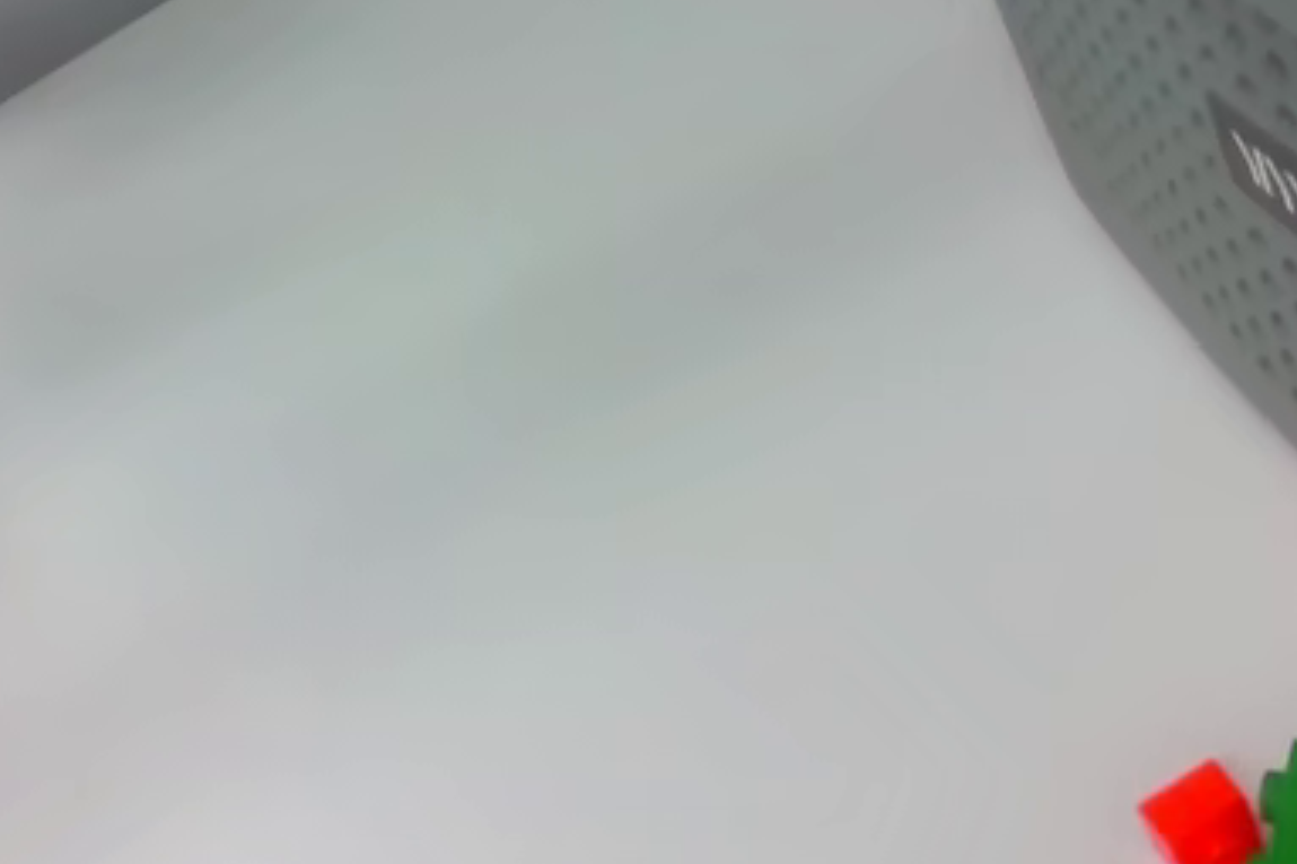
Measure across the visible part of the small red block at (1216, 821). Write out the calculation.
Real size ≈ 1.6 cm
Endpoints: (1167, 853), (1247, 802)
Size in pixels = √((1247 - 1167)² + (853 - 802)²) = 95 px
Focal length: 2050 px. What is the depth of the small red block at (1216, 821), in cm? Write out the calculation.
Depth = focal length · real size / size in pixels = 2050 · 1.6 / 95 = 34.5 cm
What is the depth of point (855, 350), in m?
0.476
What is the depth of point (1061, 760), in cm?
38.1
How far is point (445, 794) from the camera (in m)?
0.443
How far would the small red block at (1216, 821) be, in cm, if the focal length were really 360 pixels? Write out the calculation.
Depth = focal length · real size / size in pixels = 360 · 1.6 / 95 = 6.1 cm
